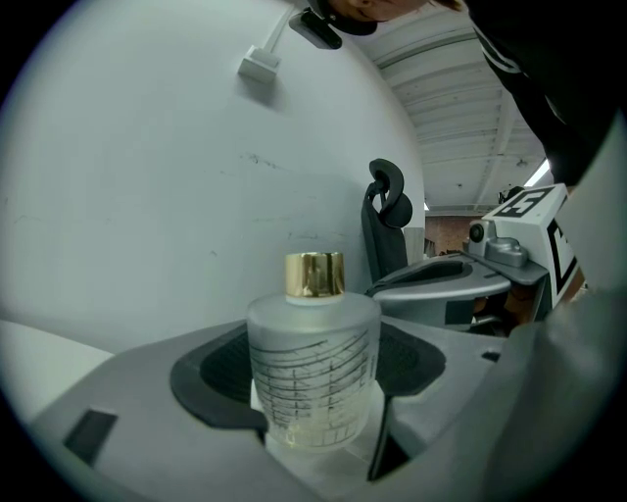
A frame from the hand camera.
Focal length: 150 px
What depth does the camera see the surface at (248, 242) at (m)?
0.240 m.
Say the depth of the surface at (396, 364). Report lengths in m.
0.058 m.
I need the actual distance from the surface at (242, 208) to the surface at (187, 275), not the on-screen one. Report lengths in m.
0.136 m.
